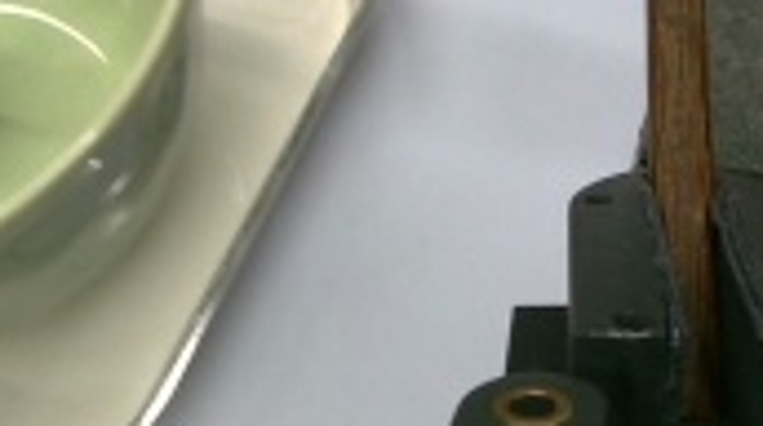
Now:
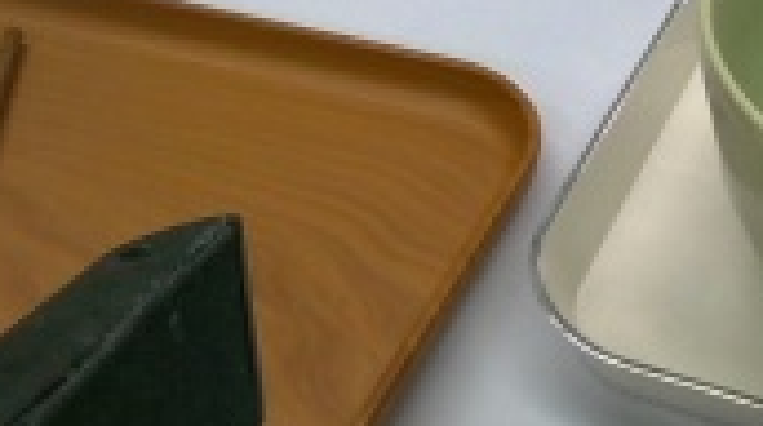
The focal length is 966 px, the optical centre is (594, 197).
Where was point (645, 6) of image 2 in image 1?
out of view
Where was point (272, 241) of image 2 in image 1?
out of view
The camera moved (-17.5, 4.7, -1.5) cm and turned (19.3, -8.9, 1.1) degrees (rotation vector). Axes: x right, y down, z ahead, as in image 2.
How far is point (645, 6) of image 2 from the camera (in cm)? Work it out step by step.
Same point in image 1: out of view, so can't triangulate
Estimated depth ~ 30.1 cm
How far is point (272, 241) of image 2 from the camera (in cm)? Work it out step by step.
Same point in image 1: out of view, so can't triangulate
Estimated depth ~ 22.1 cm
